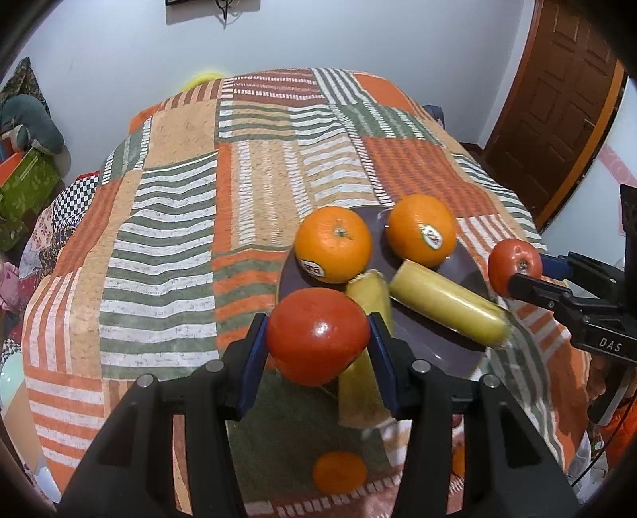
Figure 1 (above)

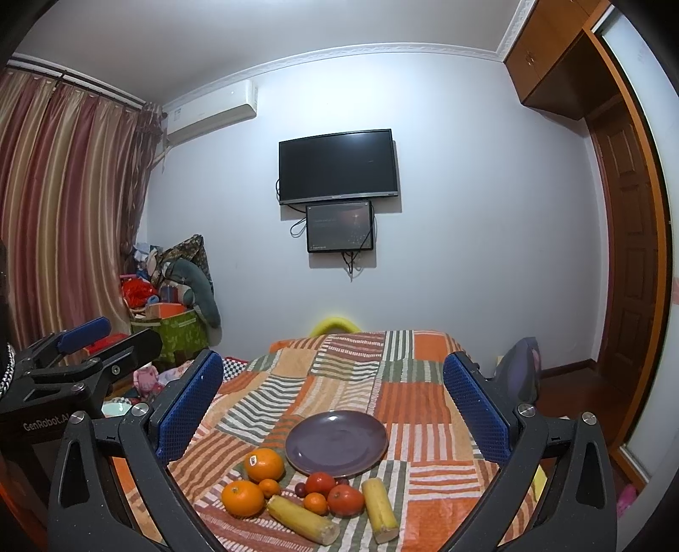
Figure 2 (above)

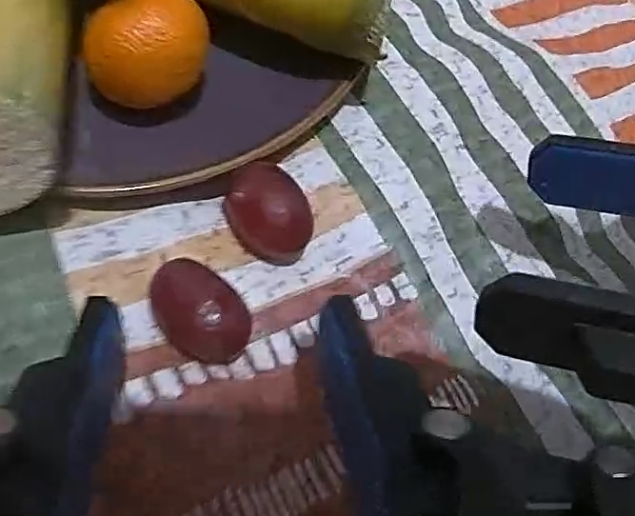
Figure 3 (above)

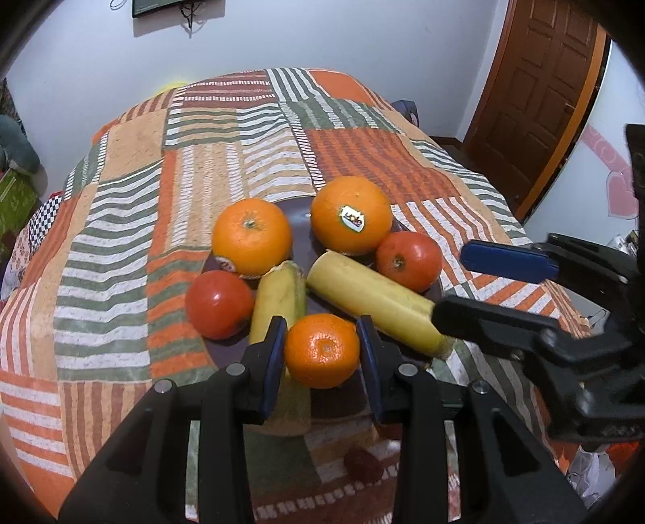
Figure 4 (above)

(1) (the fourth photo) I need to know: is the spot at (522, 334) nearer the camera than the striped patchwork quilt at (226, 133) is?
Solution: Yes
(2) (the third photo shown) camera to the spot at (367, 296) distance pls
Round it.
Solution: 0.16 meters
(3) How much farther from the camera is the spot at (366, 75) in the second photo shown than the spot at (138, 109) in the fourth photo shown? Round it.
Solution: 1.14 meters
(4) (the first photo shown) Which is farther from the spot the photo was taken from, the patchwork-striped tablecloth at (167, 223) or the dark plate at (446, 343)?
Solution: The patchwork-striped tablecloth
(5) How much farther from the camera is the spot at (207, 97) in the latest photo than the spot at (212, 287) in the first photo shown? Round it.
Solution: 0.14 meters
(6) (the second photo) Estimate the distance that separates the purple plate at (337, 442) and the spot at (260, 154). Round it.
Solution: 1.77 meters
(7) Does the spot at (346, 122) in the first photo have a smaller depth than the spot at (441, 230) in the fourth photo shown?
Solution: No
